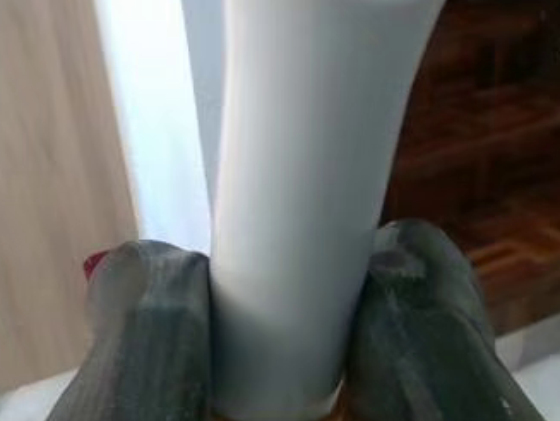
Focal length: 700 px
how far away is pixel <271, 185> from the camera in this shot
Use inches.
The z-distance from the camera to pixel <271, 185> is 3.0 inches.
Say the depth of pixel <178, 214>. Use inches.
From the viewpoint of this photo, pixel <178, 214> is 41.1 inches away.
What's the as-the-crow-flies distance from pixel <271, 185> to pixel <303, 47> in inches?
The distance separating pixel <271, 185> and pixel <303, 47> is roughly 0.6 inches.
How far is pixel <261, 259> from where the picture was taken in inches?
The camera is separated from pixel <261, 259> by 3.1 inches.
